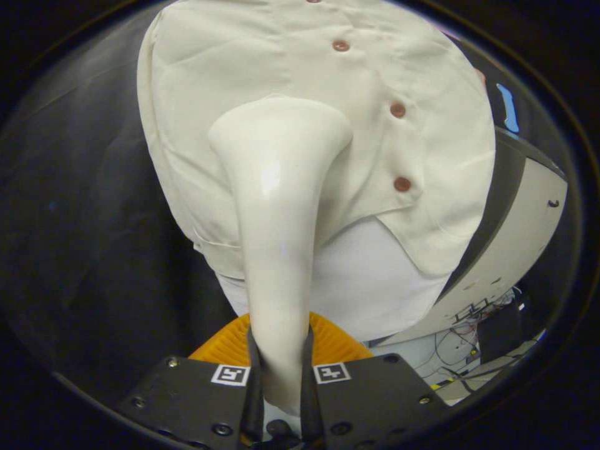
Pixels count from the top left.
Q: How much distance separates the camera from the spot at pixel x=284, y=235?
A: The range from the camera to the spot at pixel x=284, y=235 is 9.2 cm.
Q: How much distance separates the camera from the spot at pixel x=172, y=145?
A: The range from the camera to the spot at pixel x=172, y=145 is 15.4 cm.
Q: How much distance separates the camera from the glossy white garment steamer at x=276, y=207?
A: The range from the camera to the glossy white garment steamer at x=276, y=207 is 9.2 cm.
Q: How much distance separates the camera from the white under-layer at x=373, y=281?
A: The range from the camera to the white under-layer at x=373, y=281 is 24.1 cm.
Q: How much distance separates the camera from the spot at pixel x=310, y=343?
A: The range from the camera to the spot at pixel x=310, y=343 is 9.0 cm.
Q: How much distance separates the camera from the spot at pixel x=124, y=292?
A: The range from the camera to the spot at pixel x=124, y=292 is 25.1 cm.
